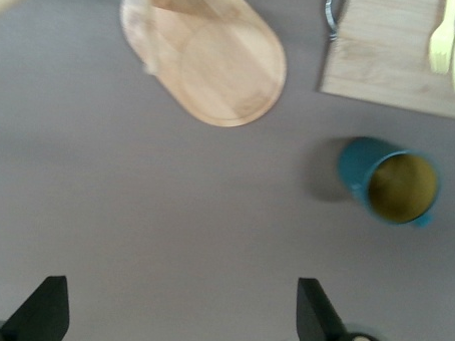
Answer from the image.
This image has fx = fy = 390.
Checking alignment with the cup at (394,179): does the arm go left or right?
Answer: My answer: right.
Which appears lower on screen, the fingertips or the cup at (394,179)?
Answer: In the photo, the fingertips appear lower than the cup at (394,179).
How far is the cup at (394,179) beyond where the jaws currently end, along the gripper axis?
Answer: Around 32.5 cm forward.
